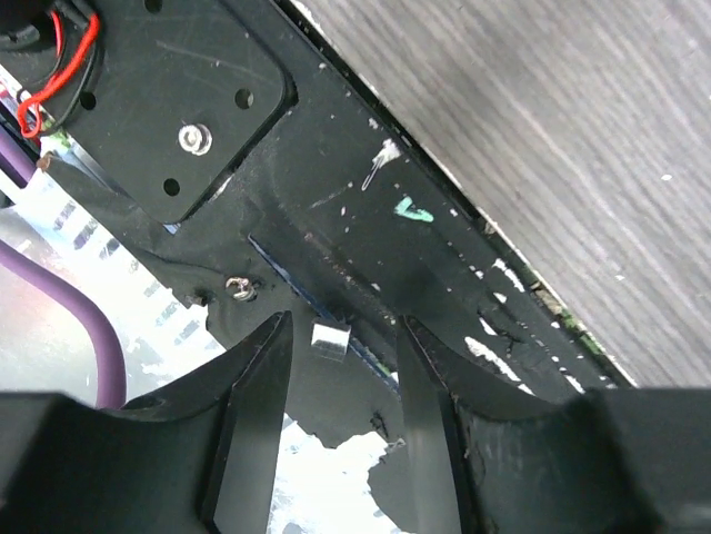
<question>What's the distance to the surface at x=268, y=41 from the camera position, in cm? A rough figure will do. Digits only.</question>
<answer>14</answer>
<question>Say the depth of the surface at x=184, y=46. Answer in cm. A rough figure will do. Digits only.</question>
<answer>14</answer>
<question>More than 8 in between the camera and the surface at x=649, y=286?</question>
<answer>no</answer>
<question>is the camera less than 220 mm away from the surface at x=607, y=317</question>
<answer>yes</answer>
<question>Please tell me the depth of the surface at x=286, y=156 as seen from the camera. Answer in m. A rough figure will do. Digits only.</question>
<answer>0.15</answer>
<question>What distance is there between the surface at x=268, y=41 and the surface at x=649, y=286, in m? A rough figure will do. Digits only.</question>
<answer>0.15</answer>
